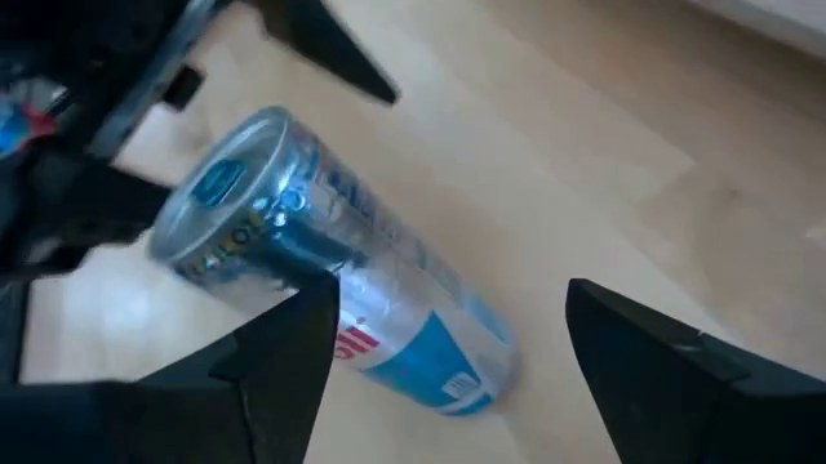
> For the next grasp on the can at (350, 297), shift left or shift right?
left
> Still short of the can at (350, 297) after the jaws advance 0.02 metres straight ahead?
Nope
